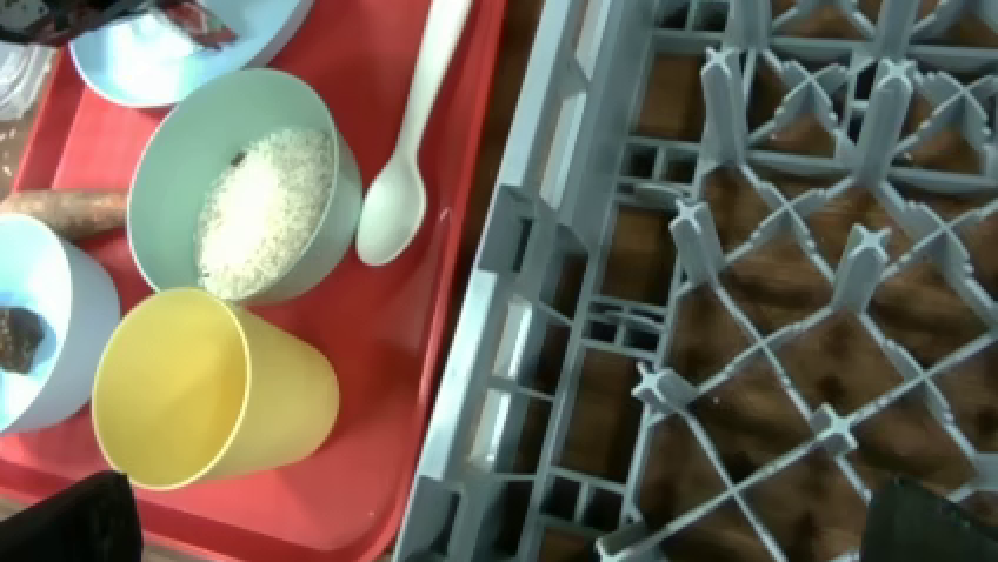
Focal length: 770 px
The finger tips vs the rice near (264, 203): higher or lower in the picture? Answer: The finger tips are lower in the picture.
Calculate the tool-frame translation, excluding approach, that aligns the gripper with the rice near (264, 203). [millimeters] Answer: It's 123 millimeters left and 77 millimeters down.
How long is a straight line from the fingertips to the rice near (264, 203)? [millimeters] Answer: Around 324 millimeters, I'd say.
